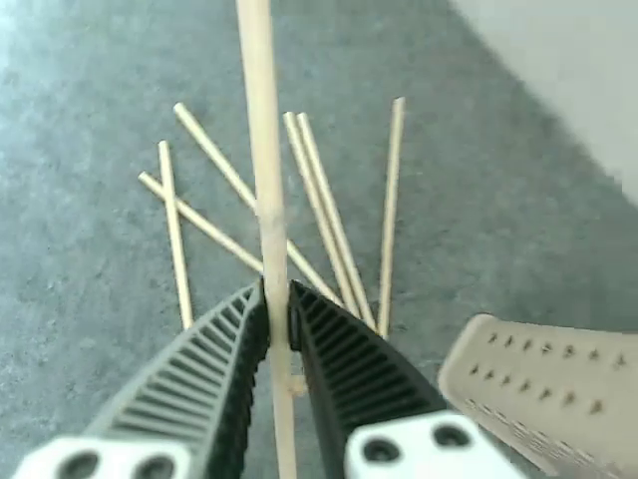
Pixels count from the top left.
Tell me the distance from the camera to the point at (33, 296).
Roughly 25.9 centimeters from the viewpoint.

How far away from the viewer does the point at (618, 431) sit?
Somewhere near 20.7 centimeters.

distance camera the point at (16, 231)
25.8 centimeters from the camera.

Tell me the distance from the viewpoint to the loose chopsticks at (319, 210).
Close to 31.3 centimeters.

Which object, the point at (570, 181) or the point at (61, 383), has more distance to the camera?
Farther: the point at (570, 181)

